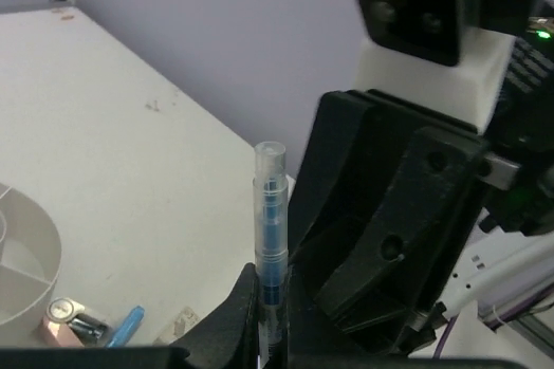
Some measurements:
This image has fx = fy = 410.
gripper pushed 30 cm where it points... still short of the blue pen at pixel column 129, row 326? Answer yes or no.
No.
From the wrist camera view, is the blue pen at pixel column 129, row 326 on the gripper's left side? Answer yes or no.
Yes.
